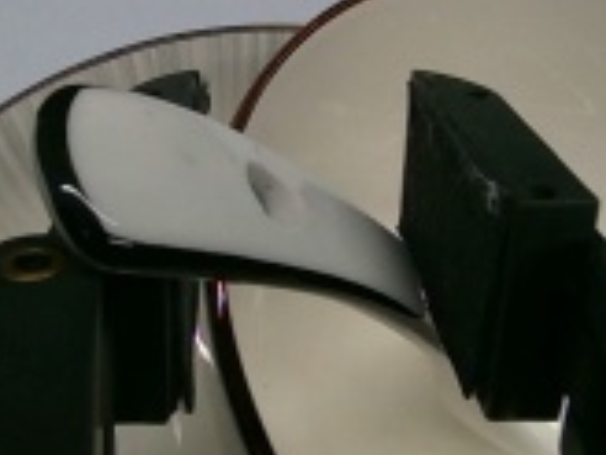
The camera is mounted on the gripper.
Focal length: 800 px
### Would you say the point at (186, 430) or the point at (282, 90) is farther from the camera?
The point at (186, 430)

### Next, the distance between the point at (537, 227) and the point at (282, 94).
2.0in

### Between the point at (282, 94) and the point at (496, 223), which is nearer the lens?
The point at (496, 223)

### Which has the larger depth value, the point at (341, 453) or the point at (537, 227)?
The point at (341, 453)

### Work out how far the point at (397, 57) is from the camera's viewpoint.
5.3in

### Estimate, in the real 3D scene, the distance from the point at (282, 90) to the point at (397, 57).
1.1in

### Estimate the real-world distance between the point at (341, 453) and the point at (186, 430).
1.2in

